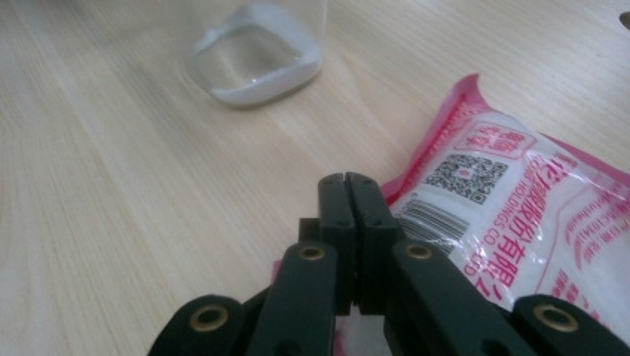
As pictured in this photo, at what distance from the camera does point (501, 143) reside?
0.12m

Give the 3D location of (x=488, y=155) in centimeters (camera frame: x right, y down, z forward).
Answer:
(6.4, -0.8, 11.8)

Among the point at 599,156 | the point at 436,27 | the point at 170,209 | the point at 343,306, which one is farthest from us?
the point at 436,27

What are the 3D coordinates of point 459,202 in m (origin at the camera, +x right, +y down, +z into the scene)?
(0.047, 0.008, 0.103)

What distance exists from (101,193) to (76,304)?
47mm

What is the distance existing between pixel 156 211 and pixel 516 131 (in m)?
0.15

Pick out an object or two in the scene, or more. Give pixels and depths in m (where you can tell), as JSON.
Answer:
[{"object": "pink packet", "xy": [520, 223], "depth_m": 0.101}, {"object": "table", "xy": [112, 184], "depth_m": 0.144}, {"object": "clear pitcher", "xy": [256, 57]}]

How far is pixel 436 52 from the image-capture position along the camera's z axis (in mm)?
225

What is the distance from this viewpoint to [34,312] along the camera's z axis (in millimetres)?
113

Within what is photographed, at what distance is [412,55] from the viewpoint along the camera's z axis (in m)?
0.22

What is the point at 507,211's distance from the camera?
0.334ft

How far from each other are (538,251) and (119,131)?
18.3 cm

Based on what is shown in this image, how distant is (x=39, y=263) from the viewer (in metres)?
0.12

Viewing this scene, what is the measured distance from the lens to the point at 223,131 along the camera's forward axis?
0.17 metres

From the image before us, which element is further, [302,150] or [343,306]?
[302,150]

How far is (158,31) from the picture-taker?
0.21 metres

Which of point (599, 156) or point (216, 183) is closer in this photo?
point (216, 183)

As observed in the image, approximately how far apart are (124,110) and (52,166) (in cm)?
4.2
